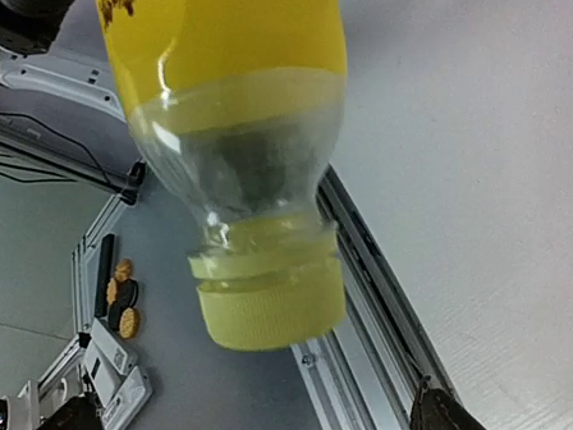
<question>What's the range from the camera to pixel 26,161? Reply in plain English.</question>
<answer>The camera sees pixel 26,161 at a depth of 627 mm.</answer>
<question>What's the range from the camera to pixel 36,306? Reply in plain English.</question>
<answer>The camera sees pixel 36,306 at a depth of 1496 mm.</answer>
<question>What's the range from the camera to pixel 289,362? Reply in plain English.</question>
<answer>The camera sees pixel 289,362 at a depth of 404 mm.</answer>
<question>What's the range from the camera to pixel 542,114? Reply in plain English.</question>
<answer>The camera sees pixel 542,114 at a depth of 306 mm.</answer>
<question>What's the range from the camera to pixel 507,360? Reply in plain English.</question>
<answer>The camera sees pixel 507,360 at a depth of 278 mm.</answer>
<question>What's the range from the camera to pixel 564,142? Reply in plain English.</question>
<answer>The camera sees pixel 564,142 at a depth of 288 mm.</answer>
